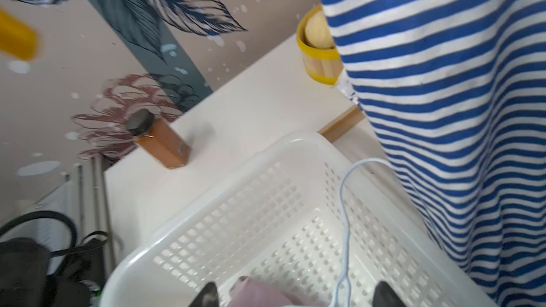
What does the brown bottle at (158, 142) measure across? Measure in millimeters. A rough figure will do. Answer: 53 millimeters
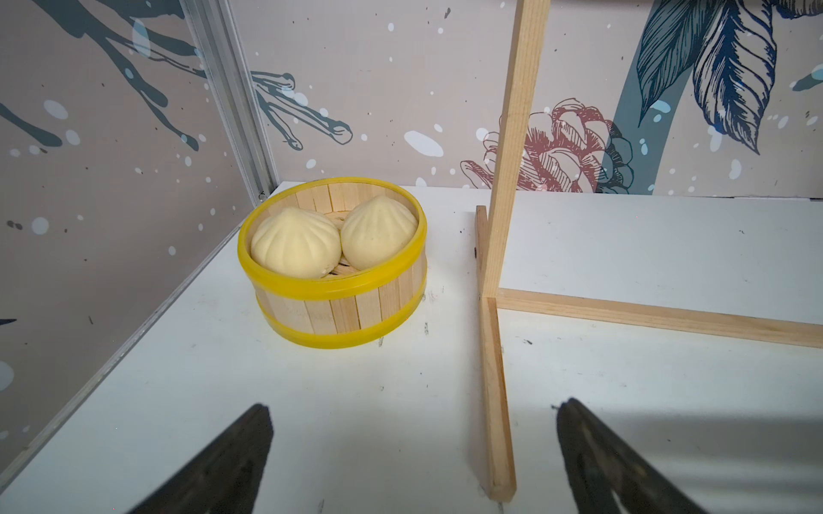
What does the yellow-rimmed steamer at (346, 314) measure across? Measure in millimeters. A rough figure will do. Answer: 138 millimeters
